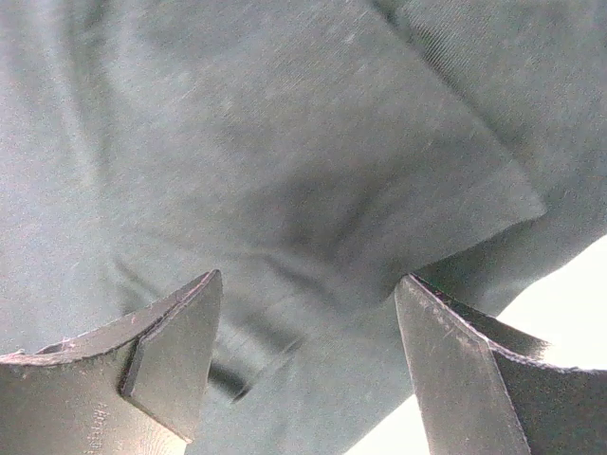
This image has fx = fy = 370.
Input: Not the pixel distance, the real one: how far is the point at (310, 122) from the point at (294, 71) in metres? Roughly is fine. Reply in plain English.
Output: It comes to 0.02 m.
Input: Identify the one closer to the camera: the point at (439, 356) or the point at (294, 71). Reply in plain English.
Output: The point at (439, 356), it seems.
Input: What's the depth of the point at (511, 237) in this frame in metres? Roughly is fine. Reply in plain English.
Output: It's about 0.14 m away.
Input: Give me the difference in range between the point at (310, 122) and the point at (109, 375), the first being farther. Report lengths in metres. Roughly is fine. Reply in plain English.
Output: I'd say 0.07 m.
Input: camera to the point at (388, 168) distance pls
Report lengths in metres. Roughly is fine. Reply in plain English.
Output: Approximately 0.13 m.
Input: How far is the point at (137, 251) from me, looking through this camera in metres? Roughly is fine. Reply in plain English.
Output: It's about 0.19 m away.
